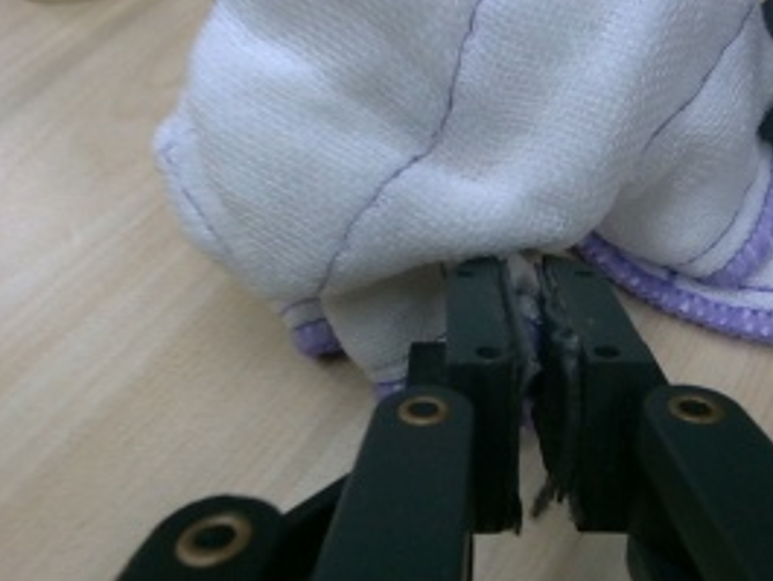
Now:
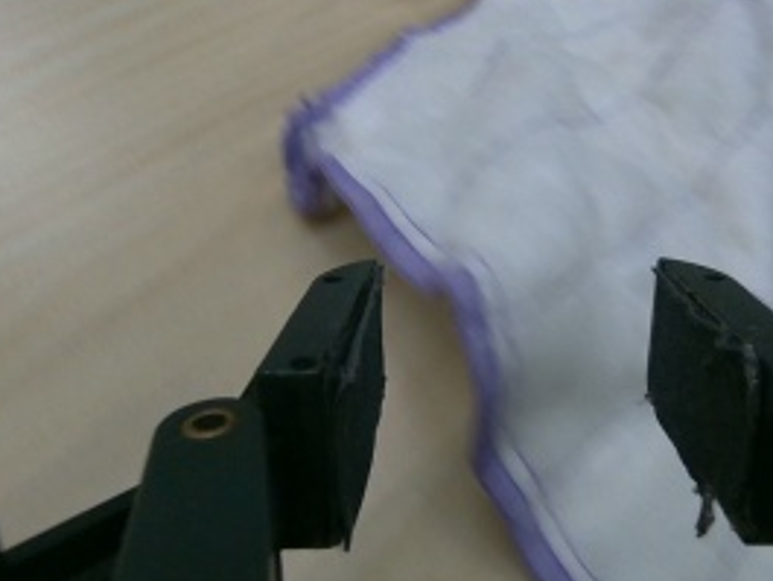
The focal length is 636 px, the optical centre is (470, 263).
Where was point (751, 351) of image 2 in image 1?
on the gripper
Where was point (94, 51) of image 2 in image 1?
out of view
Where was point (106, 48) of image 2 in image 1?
out of view
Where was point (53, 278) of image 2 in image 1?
out of view
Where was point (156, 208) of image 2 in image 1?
out of view
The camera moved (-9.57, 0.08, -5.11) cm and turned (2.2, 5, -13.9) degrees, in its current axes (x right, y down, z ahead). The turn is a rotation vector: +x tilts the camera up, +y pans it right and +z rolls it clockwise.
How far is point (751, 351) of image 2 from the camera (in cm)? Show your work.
In image 1: it moves with the camera, so can't triangulate
Depth by eye ≈ 7.4 cm
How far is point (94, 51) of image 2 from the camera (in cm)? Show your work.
In image 1: out of view, so can't triangulate
Depth by eye ≈ 21.0 cm
